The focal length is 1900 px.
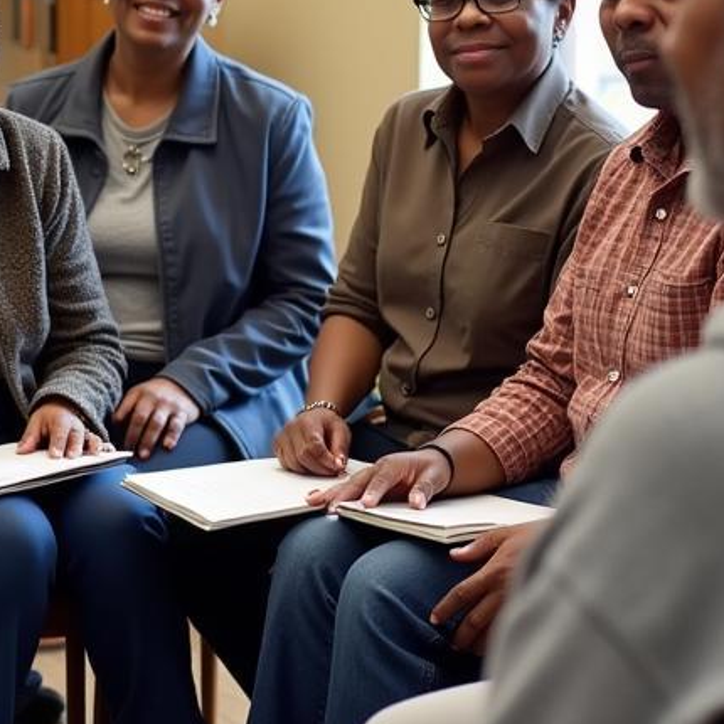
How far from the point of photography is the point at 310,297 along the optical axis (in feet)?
10.9

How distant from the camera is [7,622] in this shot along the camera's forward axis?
253 cm

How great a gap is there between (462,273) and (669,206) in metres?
0.49

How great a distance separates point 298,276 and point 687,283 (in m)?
1.16

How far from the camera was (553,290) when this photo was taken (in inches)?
105

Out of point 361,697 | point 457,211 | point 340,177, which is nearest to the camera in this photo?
point 361,697

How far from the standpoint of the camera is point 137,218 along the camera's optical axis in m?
3.24

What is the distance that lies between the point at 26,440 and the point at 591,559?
189 cm

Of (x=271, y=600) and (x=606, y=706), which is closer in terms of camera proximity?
(x=606, y=706)

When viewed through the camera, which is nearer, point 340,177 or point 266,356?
point 266,356

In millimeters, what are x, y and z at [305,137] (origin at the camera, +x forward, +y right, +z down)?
(3365, -100, -399)

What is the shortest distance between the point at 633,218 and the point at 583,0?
1.98 meters

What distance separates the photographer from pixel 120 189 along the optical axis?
10.8ft

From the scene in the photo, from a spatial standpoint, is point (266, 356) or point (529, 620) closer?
point (529, 620)

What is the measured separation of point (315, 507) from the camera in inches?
98.7

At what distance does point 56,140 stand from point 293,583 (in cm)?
92

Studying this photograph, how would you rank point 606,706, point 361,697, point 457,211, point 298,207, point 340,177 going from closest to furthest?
1. point 606,706
2. point 361,697
3. point 457,211
4. point 298,207
5. point 340,177

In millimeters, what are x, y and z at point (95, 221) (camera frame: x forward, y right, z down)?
(3264, -462, -244)

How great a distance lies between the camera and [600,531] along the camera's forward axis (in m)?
0.95

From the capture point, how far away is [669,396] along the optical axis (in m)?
0.97

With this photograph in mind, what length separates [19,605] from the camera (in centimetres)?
254

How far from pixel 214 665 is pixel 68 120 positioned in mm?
981

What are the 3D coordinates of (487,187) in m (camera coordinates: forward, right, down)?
(2.79, 0.18, -0.25)
